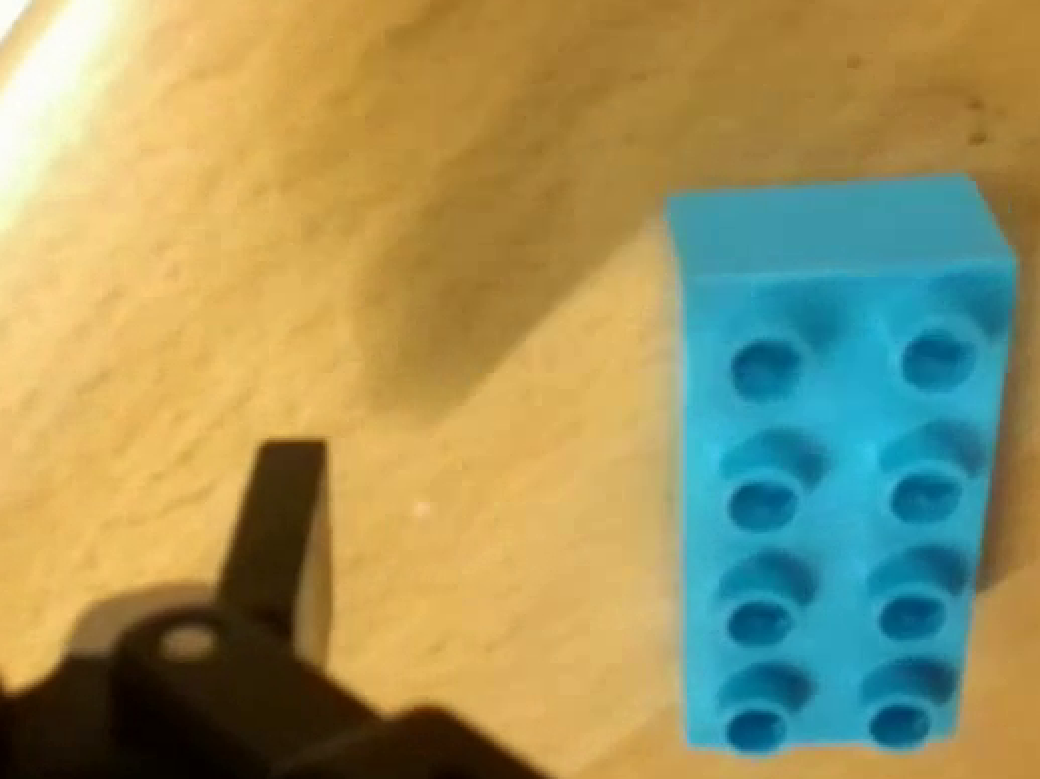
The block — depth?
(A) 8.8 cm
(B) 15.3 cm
B
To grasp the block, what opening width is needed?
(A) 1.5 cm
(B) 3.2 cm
B
